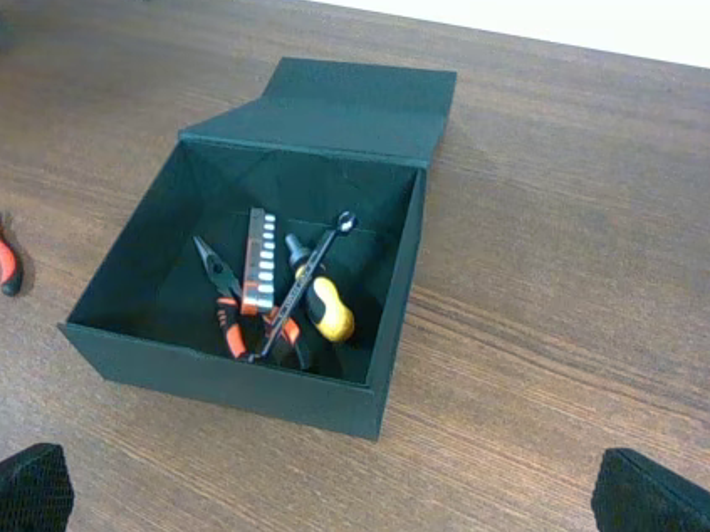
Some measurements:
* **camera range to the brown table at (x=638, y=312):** 16 inches.
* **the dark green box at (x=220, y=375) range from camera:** 13 inches.
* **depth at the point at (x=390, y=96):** 23 inches.
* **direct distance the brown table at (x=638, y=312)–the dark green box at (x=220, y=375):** 12 inches.
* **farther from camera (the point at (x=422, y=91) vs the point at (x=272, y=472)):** The point at (x=422, y=91).
